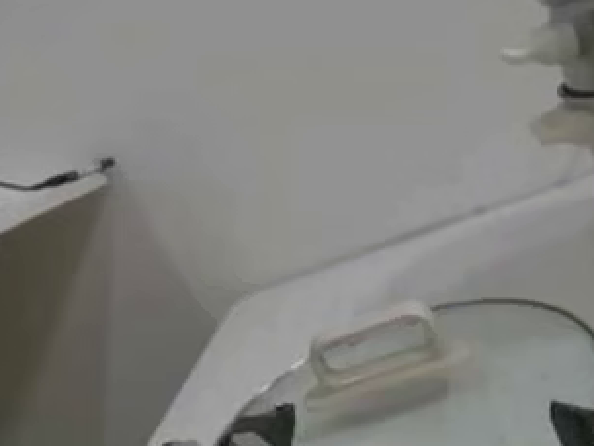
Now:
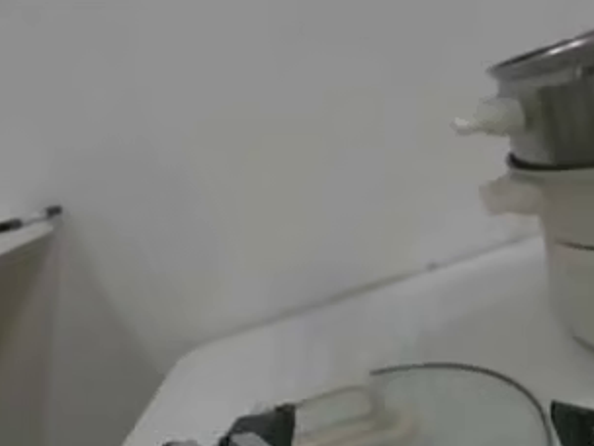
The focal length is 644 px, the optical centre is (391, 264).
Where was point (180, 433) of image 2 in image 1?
[239, 371]
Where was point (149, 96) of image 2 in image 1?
[194, 46]
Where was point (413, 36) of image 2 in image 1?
out of view
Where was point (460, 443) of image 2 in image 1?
[514, 372]
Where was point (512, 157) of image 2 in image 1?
[564, 87]
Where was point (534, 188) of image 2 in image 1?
[587, 117]
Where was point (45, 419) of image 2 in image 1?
[108, 365]
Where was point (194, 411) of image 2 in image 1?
[247, 356]
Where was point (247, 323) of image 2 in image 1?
[296, 270]
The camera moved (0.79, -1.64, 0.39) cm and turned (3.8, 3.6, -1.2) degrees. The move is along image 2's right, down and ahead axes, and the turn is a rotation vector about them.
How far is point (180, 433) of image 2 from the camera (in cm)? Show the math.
Same point in image 1: (239, 371)
Lens distortion: small
With the camera's turn undone = (239, 371) rotated by (-3.8, -3.6, 1.2) degrees = (190, 414)
Shift in y = 414 - 433 = -19 px
Pixels from centre = 414 - 264 = 150 px
Depth = (focal length * move down - pixels from centre * move ahead) / shift = (644 * (-1.64) - 150 * 0.39) / (-19) = (-1056.16 - 58.5) / (-19) = -1114.66 / (-19) = 58.7 cm
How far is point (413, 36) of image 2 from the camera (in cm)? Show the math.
Same point in image 1: out of view, so can't triangulate
Depth by eye: about 73.7 cm
